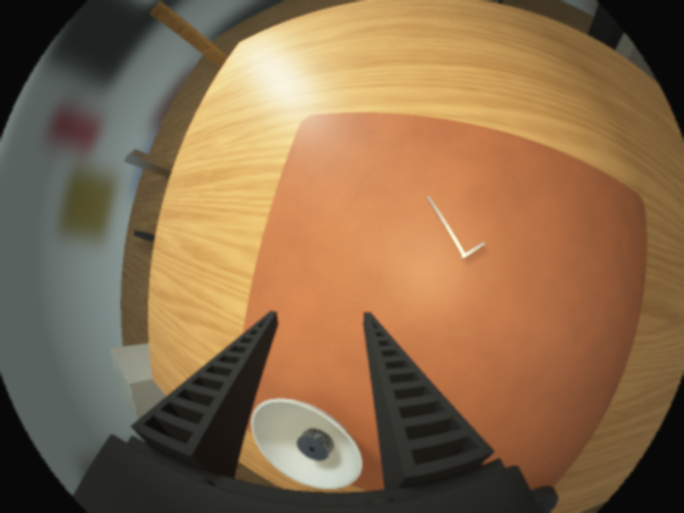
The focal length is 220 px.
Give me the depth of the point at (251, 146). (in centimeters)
25.4 centimetres.
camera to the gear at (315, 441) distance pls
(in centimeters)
16.3 centimetres.
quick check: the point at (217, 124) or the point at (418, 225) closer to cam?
The point at (418, 225).
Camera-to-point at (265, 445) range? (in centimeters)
17.8 centimetres.
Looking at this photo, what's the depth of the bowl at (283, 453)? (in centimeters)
18.0 centimetres.
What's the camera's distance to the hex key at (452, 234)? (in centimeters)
16.1 centimetres.
